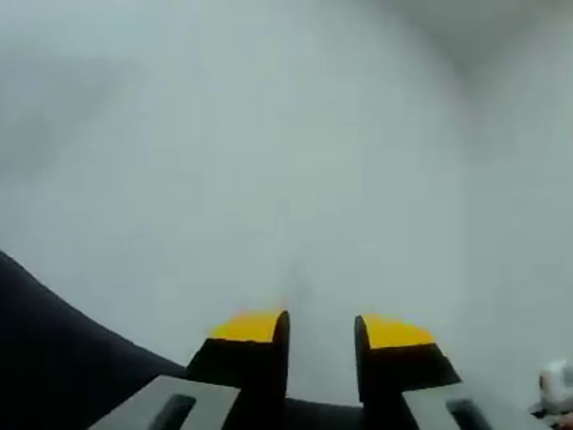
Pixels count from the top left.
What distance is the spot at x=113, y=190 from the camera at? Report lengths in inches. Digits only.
22.0
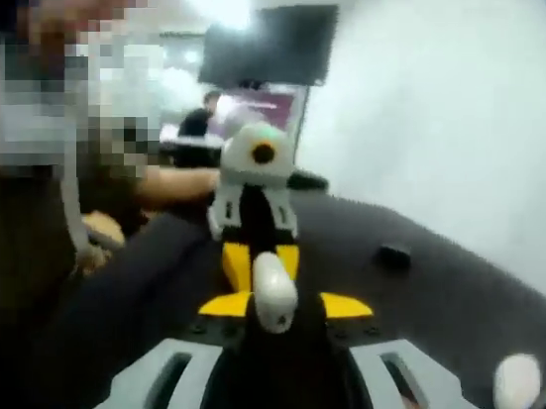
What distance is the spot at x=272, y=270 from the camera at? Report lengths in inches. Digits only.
5.5
